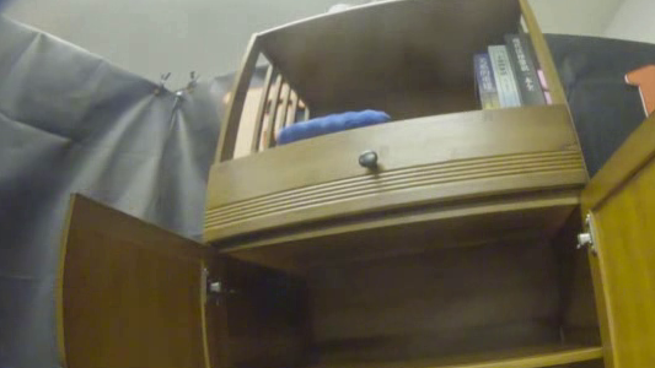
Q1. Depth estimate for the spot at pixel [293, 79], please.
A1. 100.4 cm

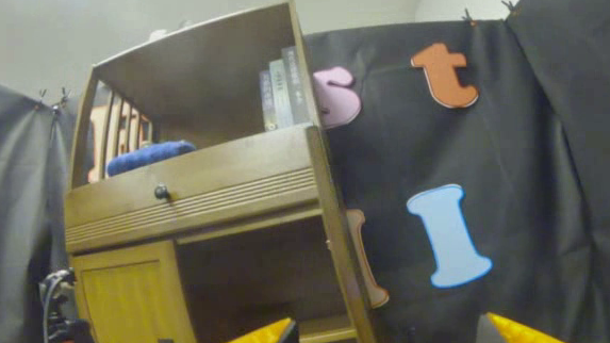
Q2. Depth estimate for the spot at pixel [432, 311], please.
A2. 74.1 cm

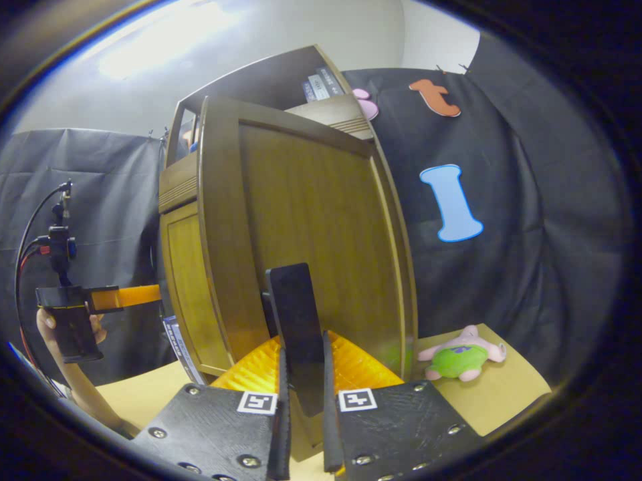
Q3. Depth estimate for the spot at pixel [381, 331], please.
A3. 25.6 cm

